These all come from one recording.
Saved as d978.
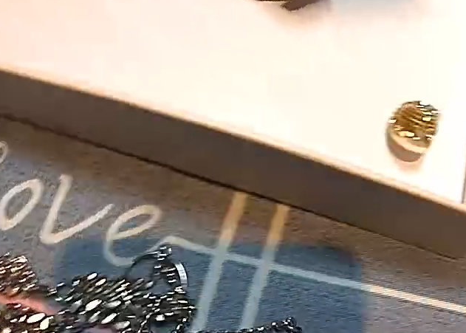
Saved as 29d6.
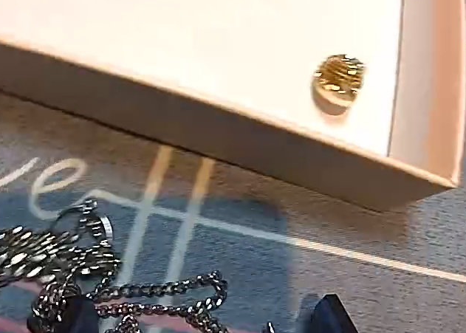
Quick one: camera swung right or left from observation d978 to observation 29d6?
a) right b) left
a
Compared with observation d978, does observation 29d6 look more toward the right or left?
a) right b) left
a
